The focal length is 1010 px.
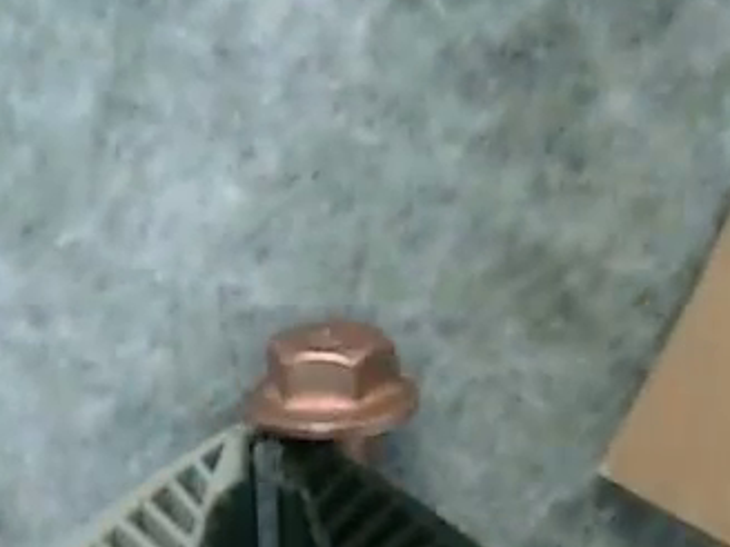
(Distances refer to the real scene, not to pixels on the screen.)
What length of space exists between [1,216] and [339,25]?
52mm

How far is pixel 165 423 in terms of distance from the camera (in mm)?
135

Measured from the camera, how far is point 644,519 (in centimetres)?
15.3

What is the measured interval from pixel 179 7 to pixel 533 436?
78 millimetres

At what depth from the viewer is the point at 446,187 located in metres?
0.145

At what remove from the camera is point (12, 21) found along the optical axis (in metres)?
0.129

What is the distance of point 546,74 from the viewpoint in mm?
148

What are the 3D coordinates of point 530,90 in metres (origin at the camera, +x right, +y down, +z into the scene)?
(0.024, -0.026, 0.147)

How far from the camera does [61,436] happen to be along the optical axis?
0.433 feet

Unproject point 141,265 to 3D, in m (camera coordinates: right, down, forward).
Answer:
(-0.030, -0.001, 0.134)

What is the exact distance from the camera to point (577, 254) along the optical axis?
0.493ft

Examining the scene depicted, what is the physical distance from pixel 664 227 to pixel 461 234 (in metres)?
0.032

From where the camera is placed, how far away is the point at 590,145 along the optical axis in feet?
0.493

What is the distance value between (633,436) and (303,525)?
2.25 inches

